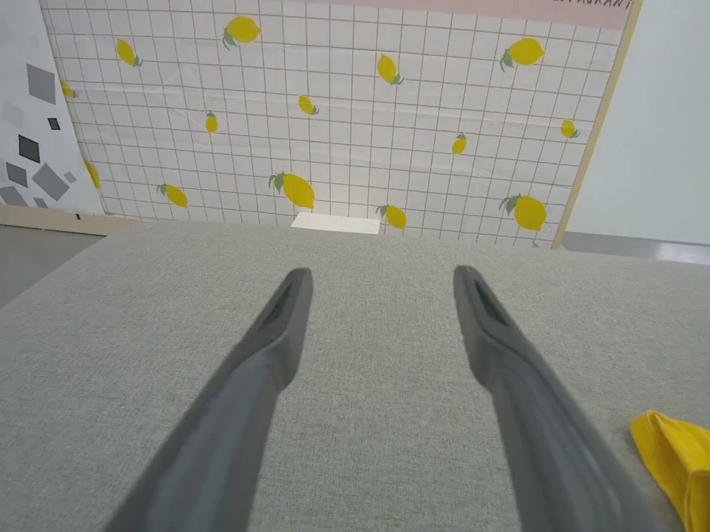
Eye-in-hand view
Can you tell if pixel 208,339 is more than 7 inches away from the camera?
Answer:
yes
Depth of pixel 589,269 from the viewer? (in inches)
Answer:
14.6 inches
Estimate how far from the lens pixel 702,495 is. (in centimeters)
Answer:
15.2 centimeters
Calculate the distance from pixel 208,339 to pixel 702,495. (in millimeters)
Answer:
295 millimeters
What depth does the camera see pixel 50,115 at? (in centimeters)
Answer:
90.1 centimeters
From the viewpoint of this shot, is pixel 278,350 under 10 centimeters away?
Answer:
yes
